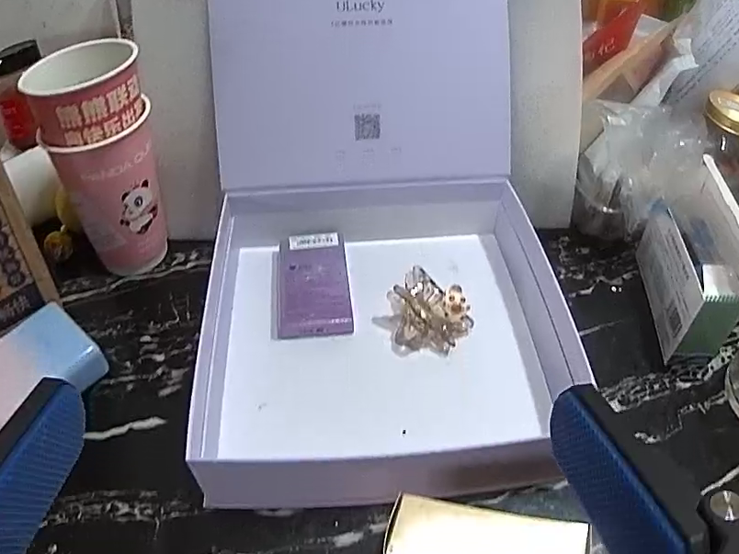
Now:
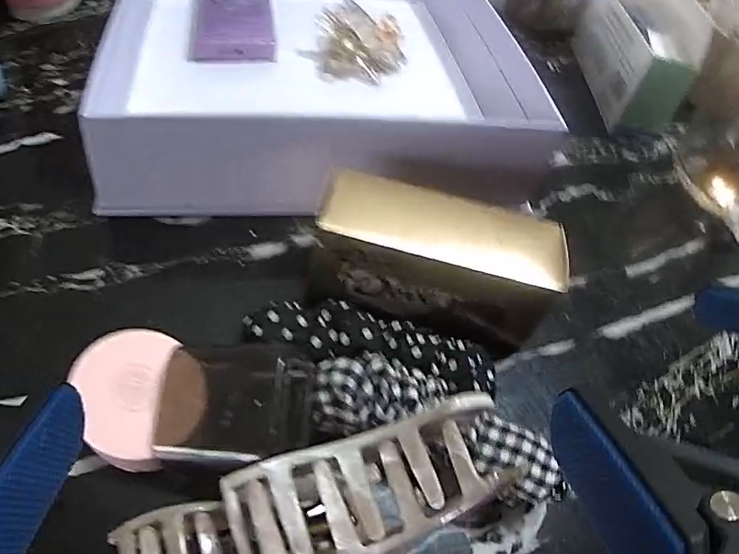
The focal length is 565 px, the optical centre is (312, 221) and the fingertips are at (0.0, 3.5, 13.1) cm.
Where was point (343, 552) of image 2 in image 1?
out of view
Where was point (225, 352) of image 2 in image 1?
out of view
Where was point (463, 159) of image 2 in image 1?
[514, 459]
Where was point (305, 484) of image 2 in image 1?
out of view
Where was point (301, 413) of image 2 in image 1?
out of view
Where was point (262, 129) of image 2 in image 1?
[339, 464]
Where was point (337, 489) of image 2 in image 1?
out of view
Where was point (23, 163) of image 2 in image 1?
[134, 444]
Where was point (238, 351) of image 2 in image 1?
out of view
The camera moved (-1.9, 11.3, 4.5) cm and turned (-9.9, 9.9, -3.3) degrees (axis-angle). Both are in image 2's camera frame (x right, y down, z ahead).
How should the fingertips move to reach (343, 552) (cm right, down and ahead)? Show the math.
Match in image 1: out of view, so can't triangulate
Depth ≈ 12.7 cm
Right of the camera ≈ 0.8 cm
Down from the camera ≈ 8.5 cm
Offset = (right, down, depth) − fingertips = (0.8, 8.5, 12.7) − (0.0, 3.5, 13.1) = (0.8, 5.0, -0.4) cm
Between the fingers? no
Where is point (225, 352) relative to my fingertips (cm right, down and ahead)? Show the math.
Match in image 1: out of view, so can't triangulate
Depth ≈ 19.2 cm
Right of the camera ≈ -3.0 cm
Down from the camera ≈ 4.6 cm
Offset = (right, down, depth) − fingertips = (-3.0, 4.6, 19.2) − (0.0, 3.5, 13.1) = (-3.0, 1.1, 6.1) cm
Between the fingers? no
